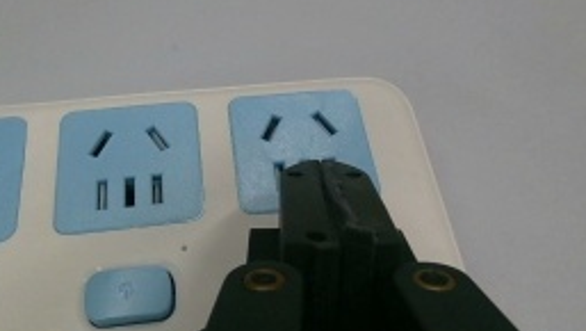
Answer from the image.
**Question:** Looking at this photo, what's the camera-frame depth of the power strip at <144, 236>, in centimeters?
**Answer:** About 10.9 cm

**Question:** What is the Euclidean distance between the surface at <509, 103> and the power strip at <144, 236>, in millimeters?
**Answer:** About 131 mm

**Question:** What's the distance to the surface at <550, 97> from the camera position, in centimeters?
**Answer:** About 17.6 cm

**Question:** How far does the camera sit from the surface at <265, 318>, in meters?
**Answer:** About 0.064 m

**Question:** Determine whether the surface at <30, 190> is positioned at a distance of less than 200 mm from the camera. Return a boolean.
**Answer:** True

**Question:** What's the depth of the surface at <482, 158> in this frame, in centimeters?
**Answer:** About 16.1 cm

